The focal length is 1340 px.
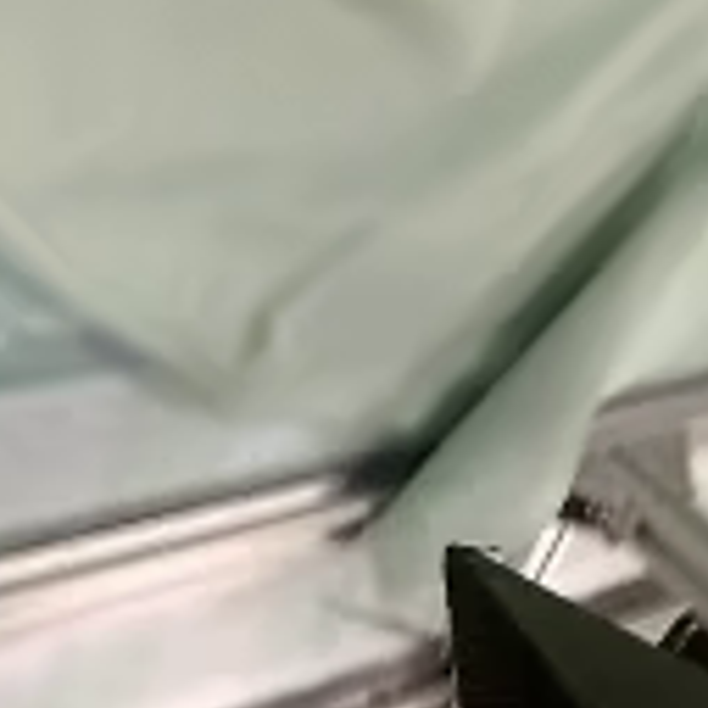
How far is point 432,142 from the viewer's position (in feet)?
1.088

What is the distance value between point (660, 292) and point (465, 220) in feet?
0.294

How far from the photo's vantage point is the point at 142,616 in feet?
1.277

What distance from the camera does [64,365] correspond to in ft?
1.002

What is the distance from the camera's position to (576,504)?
0.488 meters

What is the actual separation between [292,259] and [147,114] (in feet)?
0.218

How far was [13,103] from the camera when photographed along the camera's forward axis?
0.832ft

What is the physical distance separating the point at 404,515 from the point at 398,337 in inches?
2.98

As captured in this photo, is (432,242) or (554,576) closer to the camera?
(432,242)

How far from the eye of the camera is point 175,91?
10.83 inches

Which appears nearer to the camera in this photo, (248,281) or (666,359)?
(248,281)

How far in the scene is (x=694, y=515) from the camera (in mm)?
469

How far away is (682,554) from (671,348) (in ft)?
0.228

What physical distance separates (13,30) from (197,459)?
14.5cm

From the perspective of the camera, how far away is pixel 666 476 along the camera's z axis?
1.595ft

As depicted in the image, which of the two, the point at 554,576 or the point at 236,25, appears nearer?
the point at 236,25

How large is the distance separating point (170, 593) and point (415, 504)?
0.277ft

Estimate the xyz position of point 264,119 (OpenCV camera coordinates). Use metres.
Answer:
(-0.020, -0.051, 0.295)

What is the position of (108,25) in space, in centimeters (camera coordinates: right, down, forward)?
(-4.7, -6.4, 25.6)

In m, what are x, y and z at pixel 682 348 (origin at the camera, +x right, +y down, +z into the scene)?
(0.110, -0.002, 0.466)

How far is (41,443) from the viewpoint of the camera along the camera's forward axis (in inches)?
12.46
